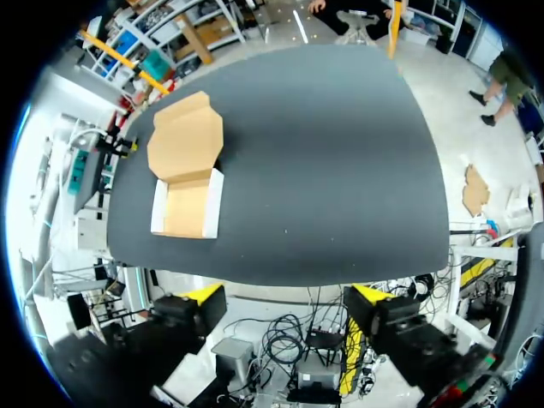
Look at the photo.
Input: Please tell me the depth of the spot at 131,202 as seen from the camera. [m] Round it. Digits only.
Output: 0.52
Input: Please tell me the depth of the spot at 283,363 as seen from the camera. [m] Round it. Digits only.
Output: 0.80
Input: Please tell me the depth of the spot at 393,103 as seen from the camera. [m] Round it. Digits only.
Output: 0.31
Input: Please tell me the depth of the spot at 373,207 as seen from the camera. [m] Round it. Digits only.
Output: 0.29
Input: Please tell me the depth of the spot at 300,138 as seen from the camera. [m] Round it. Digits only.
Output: 0.36
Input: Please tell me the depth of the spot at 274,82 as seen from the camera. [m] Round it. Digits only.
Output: 0.42
